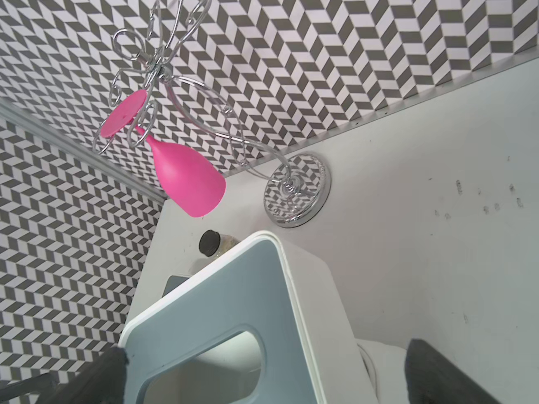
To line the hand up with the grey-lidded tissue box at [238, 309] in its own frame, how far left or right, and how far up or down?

Left by 0.8 cm, down by 5.0 cm.

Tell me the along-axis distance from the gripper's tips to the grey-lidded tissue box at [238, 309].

6.8 cm.

